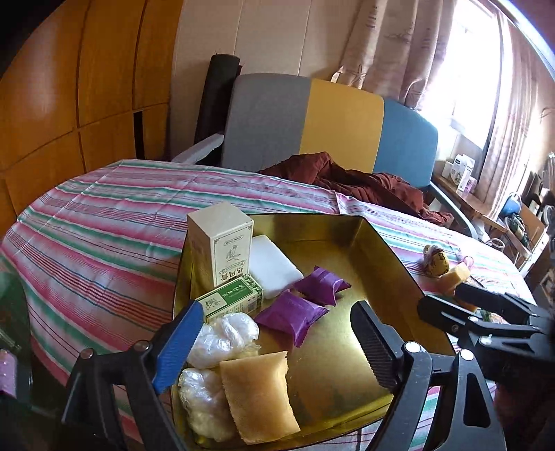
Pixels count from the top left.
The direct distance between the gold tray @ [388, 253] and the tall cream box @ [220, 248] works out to 23.2cm.
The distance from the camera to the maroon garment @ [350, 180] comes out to 63.3cm.
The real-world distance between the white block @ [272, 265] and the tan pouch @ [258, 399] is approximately 17.5cm.
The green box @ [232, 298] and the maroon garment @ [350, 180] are 56.9cm apart.
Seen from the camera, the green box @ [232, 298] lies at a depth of 21.1cm.
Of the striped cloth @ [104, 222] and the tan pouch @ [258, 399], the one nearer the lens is the tan pouch.
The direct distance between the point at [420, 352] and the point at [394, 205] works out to 62.4cm.
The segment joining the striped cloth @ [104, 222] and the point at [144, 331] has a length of 27.3cm.
